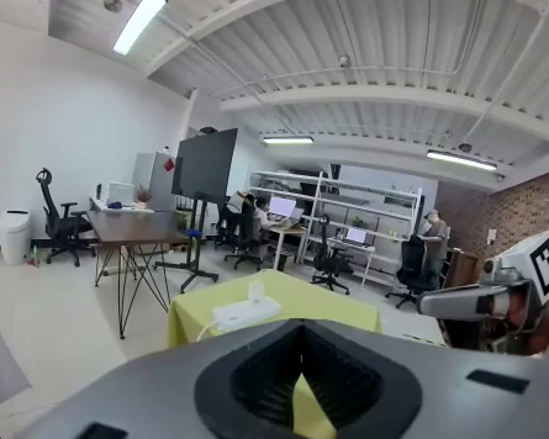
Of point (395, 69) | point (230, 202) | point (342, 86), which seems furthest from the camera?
point (230, 202)

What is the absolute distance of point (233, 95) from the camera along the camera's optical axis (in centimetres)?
308.1

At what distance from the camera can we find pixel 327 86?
7.234 feet

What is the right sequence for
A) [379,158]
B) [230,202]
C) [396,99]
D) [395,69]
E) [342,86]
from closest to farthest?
[395,69] < [396,99] < [342,86] < [230,202] < [379,158]

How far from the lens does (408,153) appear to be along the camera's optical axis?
2965 mm

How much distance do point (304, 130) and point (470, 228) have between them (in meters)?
4.96

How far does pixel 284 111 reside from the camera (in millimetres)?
3341

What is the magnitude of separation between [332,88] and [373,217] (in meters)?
3.34

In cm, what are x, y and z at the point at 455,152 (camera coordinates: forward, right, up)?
(245.8, 331.9, 134.5)

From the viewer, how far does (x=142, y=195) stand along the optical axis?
1947mm

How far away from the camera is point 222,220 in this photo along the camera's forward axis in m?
3.57

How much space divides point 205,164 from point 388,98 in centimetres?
221.9

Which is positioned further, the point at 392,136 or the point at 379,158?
the point at 379,158

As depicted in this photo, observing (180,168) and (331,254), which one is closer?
(180,168)

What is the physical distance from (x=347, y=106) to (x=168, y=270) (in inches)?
138.13

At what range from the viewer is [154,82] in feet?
7.96

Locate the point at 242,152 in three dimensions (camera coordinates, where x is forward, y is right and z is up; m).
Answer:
(4.331, -0.771, 1.591)

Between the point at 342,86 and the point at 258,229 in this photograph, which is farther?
the point at 258,229

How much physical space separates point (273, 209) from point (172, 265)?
211.6cm

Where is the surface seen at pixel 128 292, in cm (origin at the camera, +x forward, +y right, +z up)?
(150.8, -141.8, -67.3)

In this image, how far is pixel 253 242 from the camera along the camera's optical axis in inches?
114.79

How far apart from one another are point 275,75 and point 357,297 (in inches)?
134.04

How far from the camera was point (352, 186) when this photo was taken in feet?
11.47
